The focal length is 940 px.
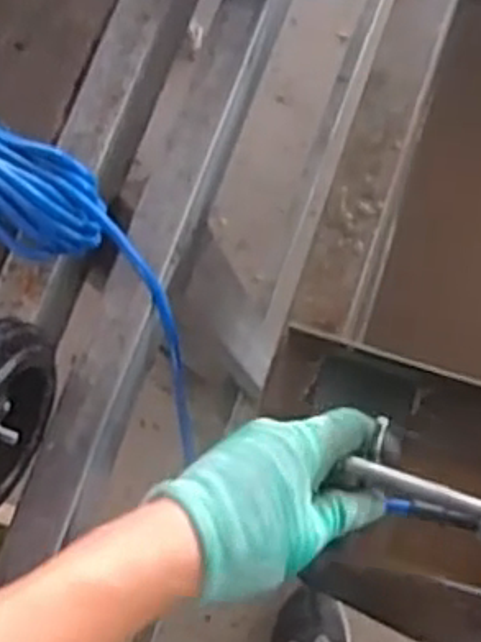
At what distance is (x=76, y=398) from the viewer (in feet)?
2.083

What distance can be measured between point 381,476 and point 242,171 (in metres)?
1.011

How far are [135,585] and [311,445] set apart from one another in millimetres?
118

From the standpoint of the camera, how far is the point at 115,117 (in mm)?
667

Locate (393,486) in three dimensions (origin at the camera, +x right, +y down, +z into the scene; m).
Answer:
(0.086, 0.092, 0.528)

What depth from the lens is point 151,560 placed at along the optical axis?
0.451m

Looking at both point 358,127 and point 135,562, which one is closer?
point 135,562

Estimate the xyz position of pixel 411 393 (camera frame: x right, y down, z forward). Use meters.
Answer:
(0.110, 0.046, 0.603)

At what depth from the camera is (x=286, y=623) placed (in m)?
1.298

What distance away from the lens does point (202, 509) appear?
0.481m

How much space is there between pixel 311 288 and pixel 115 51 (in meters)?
0.224

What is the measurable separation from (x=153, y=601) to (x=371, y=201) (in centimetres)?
30.7

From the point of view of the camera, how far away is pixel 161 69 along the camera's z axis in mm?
713

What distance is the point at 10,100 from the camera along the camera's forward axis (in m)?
0.678

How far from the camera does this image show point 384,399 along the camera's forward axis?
1.981 feet

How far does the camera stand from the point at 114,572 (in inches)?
17.46

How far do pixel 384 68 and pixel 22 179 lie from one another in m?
0.258

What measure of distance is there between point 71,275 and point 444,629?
1.128 feet

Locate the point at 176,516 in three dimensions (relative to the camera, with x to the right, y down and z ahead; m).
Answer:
(-0.030, 0.094, 0.469)

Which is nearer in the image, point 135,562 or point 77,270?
point 135,562
